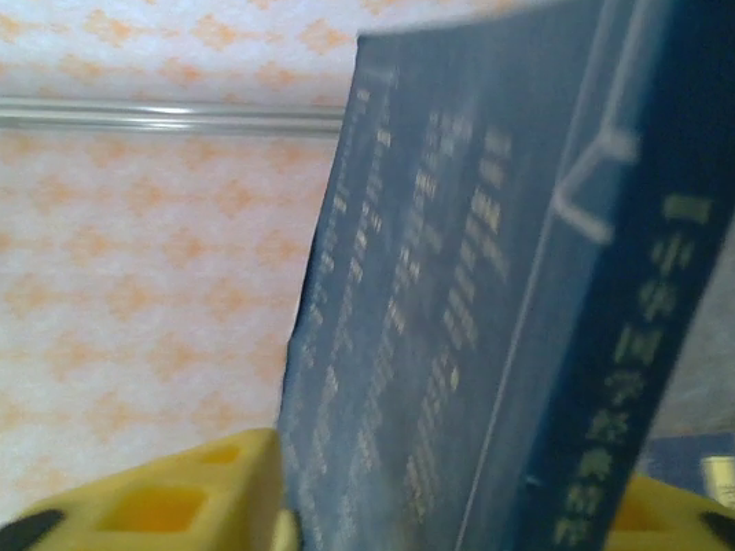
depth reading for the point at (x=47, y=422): 63.3 centimeters
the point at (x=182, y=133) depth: 75.3 centimeters
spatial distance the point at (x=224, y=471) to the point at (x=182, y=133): 75.4 centimeters
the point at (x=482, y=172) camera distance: 7.0 centimeters
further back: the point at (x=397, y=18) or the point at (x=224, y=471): the point at (x=397, y=18)
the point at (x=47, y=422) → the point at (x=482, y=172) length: 70.6 centimeters
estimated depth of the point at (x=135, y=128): 74.6 centimeters
